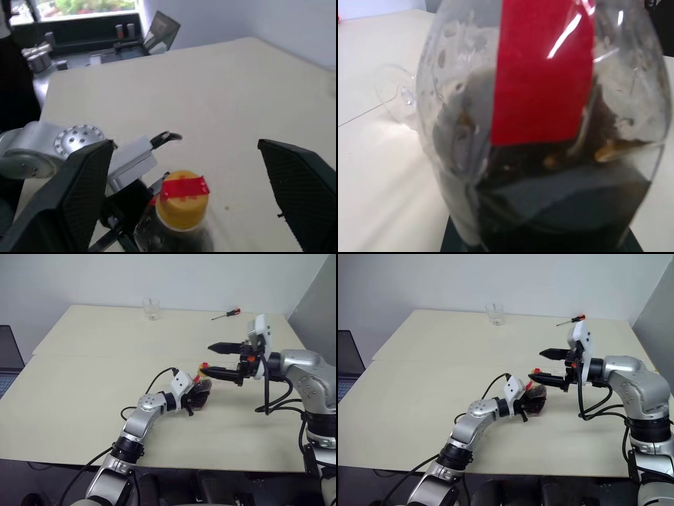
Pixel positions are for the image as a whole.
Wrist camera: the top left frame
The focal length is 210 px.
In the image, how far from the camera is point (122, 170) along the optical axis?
157mm

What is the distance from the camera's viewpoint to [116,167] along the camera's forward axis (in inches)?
6.15

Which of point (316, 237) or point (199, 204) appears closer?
point (316, 237)

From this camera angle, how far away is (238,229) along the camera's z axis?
263mm

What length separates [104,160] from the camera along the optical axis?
91 mm

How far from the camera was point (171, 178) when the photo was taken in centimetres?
12.6

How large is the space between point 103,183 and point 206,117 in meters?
0.374

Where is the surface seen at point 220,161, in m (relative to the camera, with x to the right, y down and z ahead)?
(0.093, 0.060, 0.350)

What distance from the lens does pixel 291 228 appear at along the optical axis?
0.079 m

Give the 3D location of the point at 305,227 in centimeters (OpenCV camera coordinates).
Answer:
(4.9, 3.5, 7.1)

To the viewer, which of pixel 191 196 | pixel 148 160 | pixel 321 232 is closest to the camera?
pixel 321 232

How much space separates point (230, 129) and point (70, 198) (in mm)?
387

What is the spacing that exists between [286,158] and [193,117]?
0.364 m

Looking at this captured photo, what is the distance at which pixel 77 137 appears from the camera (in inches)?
8.86

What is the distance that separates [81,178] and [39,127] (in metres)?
0.205

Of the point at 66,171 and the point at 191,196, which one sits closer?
the point at 66,171

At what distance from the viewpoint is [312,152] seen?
0.253 feet

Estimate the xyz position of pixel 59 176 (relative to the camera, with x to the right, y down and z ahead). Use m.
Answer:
(-0.034, 0.016, 0.067)

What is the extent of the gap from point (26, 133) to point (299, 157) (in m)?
0.257

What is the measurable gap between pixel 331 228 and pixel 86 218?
0.077 m

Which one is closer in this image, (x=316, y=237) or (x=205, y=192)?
(x=316, y=237)

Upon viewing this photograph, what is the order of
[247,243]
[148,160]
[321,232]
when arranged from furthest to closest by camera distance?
[247,243], [148,160], [321,232]

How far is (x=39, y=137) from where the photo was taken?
0.737 ft
